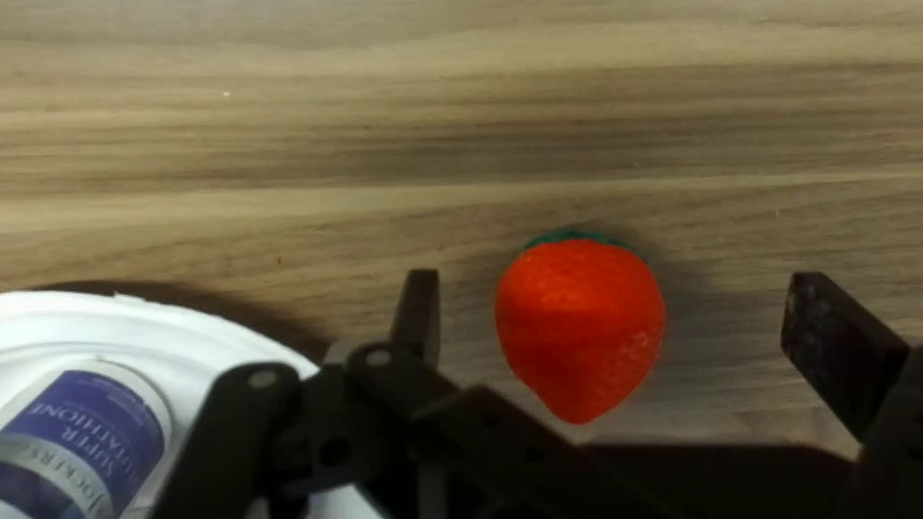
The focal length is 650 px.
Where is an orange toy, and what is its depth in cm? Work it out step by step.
Location: (579, 319)
Opposite edges: (518, 255), (641, 382)
Size in pixels = sqrt((641 - 518)^2 + (382 - 255)^2) = 177 px
Physical size: about 4.5 cm
Depth = focal length * physical size / size in pixels = 650 * 4.5 / 177 = 16.5 cm
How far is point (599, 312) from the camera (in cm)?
15.5
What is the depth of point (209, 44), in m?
0.175
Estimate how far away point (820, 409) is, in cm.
20.9
